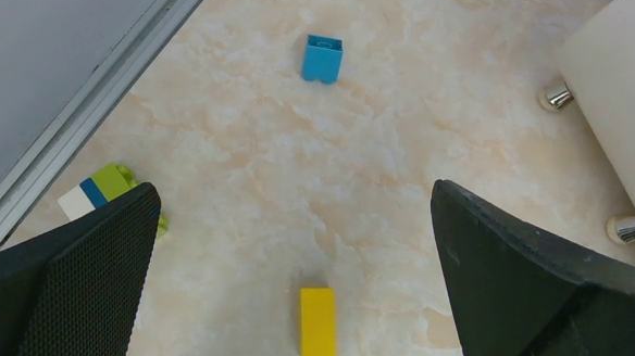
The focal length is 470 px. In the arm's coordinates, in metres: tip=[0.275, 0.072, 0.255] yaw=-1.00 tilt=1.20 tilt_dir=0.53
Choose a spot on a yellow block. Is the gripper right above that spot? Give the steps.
Yellow block: pixel (316, 299)
Spot straight below the gripper: (268, 253)
Gap right in the image ≈ 0.036 m
Gap up in the image ≈ -0.034 m
Image right, in the arm's axes = (cos(yaw), sin(yaw)) = (cos(-1.00), sin(-1.00)) = (0.540, -0.841)
Image up, in the arm's axes = (-sin(yaw), cos(yaw)) = (0.841, 0.540)
Move = gap right × image right + gap up × image up = 0.036 × (0.540, -0.841) + (-0.034) × (0.841, 0.540) = (-0.009, -0.049) m
New position = tip + move = (0.275, 0.072) + (-0.009, -0.049) = (0.266, 0.023) m
Distance to move = √((-0.009)² + (-0.049)²) = 0.050 m
Lined up (within 0.02 m)? 0.050 ≥ 0.02, so no
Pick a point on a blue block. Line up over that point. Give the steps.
Blue block: pixel (323, 47)
Spot straight below the gripper: (268, 253)
Gap right in the image ≈ 0.043 m
Gap up in the image ≈ 0.167 m
Image right, in the arm's axes = (cos(yaw), sin(yaw)) = (cos(-1.00), sin(-1.00)) = (0.540, -0.841)
Image up, in the arm's axes = (-sin(yaw), cos(yaw)) = (0.841, 0.540)
Move = gap right × image right + gap up × image up = 0.043 × (0.540, -0.841) + 0.167 × (0.841, 0.540) = (0.164, 0.054) m
New position = tip + move = (0.275, 0.072) + (0.164, 0.054) = (0.439, 0.126) m
Distance to move = √(0.164² + 0.054²) = 0.173 m
Already lined up (within 0.02 m)? 0.173 ≥ 0.02, so no
